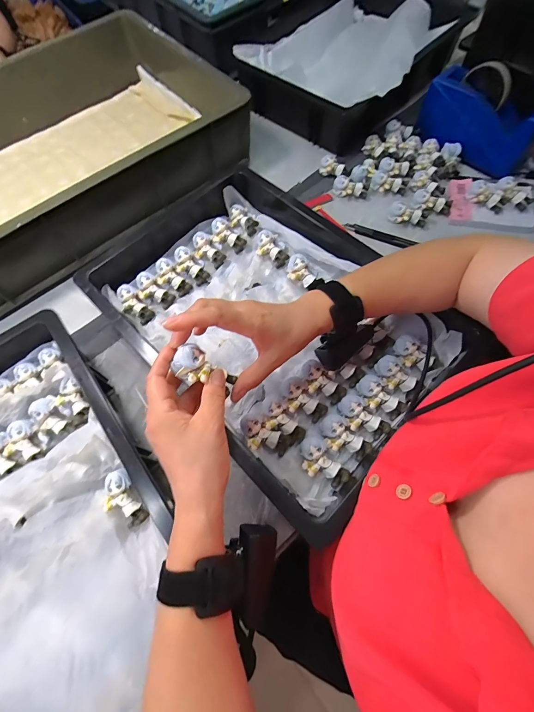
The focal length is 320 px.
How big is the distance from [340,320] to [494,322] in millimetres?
147

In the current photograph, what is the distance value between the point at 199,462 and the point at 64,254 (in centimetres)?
45.0

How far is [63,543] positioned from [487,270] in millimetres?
523

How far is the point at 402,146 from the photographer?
0.560 metres

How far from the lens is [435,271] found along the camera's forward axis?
1.103 ft

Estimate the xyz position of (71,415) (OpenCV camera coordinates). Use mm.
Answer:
(-245, 75, 401)

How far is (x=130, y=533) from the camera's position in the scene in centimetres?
35.0

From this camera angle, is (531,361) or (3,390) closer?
(531,361)

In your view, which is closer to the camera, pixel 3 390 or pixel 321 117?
pixel 3 390

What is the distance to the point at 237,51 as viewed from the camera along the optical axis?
614mm

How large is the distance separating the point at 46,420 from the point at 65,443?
0.175 ft

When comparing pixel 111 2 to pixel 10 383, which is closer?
pixel 10 383

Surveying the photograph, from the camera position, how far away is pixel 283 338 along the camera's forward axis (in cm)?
31.3

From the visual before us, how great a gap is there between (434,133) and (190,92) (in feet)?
1.459

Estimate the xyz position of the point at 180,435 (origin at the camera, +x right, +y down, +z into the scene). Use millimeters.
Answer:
(-67, 62, 249)

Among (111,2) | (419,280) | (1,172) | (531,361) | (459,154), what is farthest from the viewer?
(111,2)

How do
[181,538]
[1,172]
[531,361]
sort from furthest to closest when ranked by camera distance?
[1,172]
[181,538]
[531,361]

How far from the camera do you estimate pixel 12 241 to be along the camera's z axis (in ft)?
1.480

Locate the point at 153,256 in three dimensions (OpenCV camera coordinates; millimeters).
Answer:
(-173, -152, 486)

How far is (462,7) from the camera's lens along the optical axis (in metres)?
0.520

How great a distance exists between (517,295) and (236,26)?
0.827 m

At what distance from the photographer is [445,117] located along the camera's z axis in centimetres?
50.7

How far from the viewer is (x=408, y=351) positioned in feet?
1.350
